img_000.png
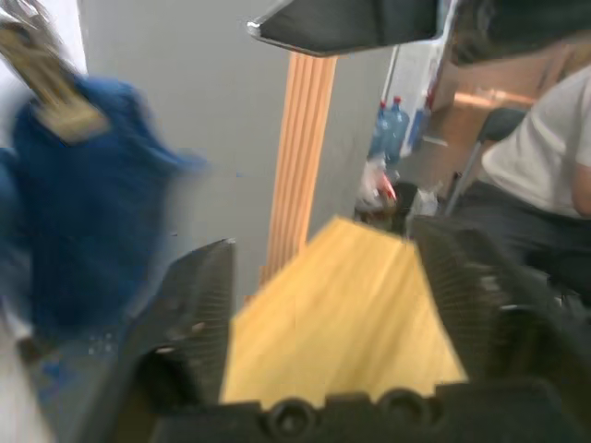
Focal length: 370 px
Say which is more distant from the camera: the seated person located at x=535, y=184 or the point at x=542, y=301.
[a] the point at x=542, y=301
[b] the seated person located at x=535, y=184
b
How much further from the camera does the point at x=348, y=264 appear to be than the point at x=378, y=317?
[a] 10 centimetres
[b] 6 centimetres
b
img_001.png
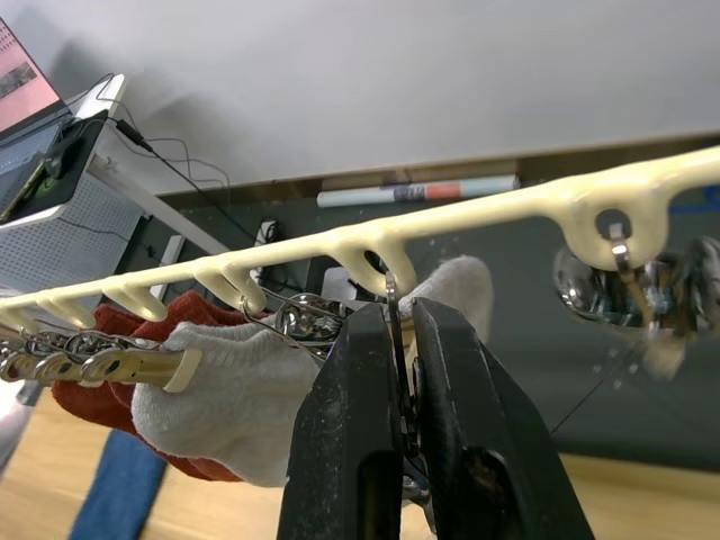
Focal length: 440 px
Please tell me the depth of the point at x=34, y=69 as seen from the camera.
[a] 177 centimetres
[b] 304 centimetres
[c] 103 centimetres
c
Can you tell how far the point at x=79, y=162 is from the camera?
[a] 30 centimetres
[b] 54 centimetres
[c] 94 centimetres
c
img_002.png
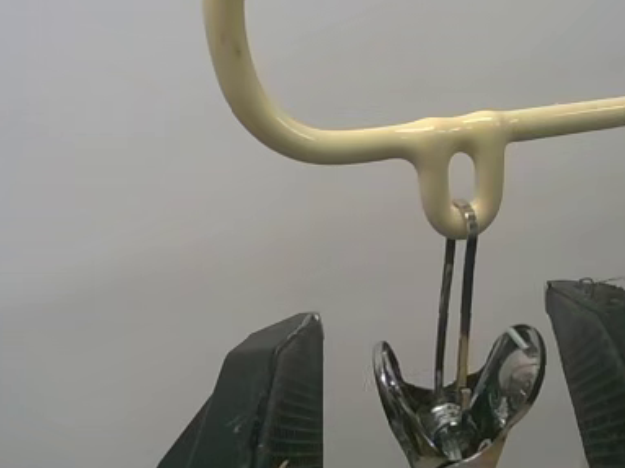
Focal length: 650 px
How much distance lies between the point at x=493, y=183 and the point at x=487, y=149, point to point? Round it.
1 centimetre
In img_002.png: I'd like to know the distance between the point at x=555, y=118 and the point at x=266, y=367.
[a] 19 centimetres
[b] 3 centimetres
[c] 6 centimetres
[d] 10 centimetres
d
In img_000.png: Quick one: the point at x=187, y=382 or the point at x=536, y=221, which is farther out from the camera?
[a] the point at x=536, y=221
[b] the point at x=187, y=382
a
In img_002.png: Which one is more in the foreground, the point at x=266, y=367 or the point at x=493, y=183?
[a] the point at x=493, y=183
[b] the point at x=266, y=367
b
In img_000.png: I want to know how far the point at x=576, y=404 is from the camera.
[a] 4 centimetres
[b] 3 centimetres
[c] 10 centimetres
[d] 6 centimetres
d
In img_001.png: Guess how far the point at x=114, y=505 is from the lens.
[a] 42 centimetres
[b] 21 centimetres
a
